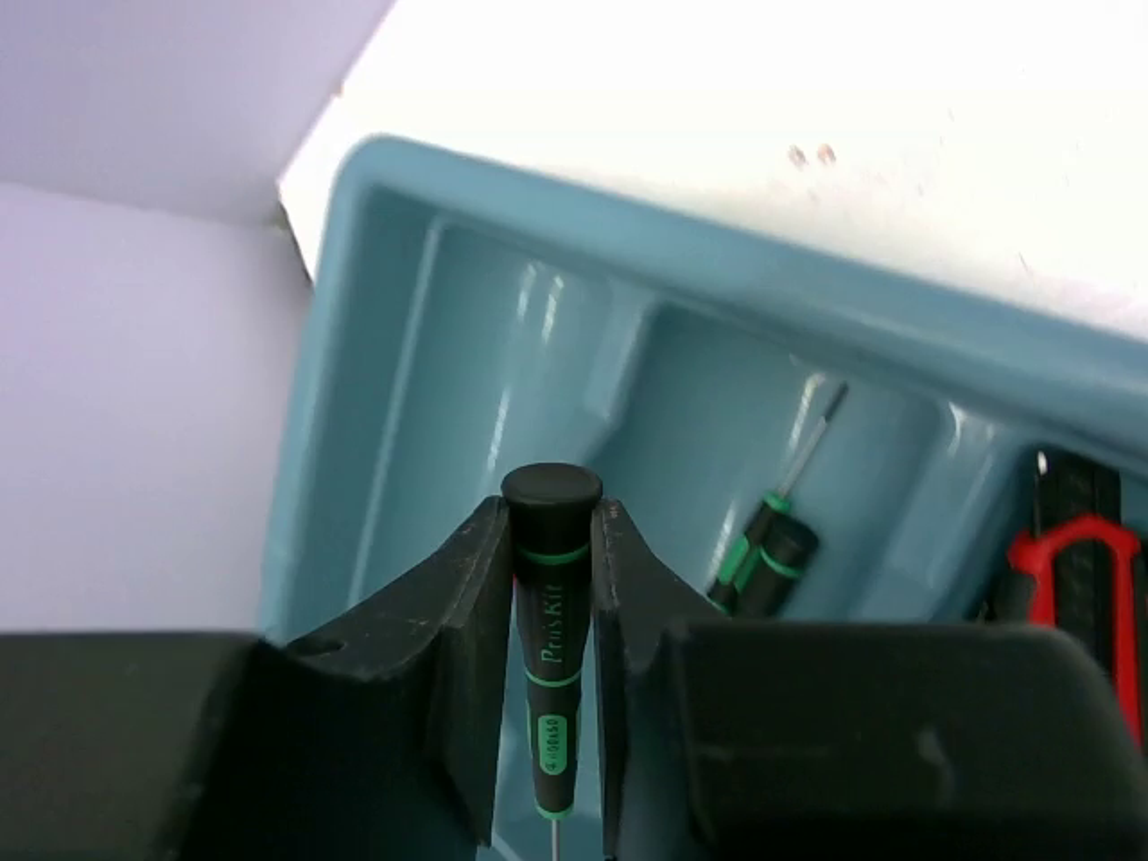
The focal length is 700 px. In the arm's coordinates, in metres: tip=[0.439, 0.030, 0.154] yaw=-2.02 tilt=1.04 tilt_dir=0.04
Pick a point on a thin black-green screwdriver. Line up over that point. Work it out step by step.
Thin black-green screwdriver: at (547, 628)
Going straight down, the gripper lands at: (803, 475)
Gap right in the image ≈ 0.004 m
Gap up in the image ≈ -0.022 m
Image right, in the arm's axes = (cos(yaw), sin(yaw)) = (cos(-2.02), sin(-2.02)) = (-0.434, -0.901)
Image up, in the arm's axes = (-sin(yaw), cos(yaw)) = (0.901, -0.434)
Move = gap right × image right + gap up × image up = 0.004 × (-0.434, -0.901) + (-0.022) × (0.901, -0.434) = (-0.022, 0.006) m
New position = tip + move = (0.439, 0.030) + (-0.022, 0.006) = (0.417, 0.036) m
Distance to move = √((-0.022)² + 0.006²) = 0.023 m
Already lined up (within 0.02 m)? 0.023 ≥ 0.02, so no
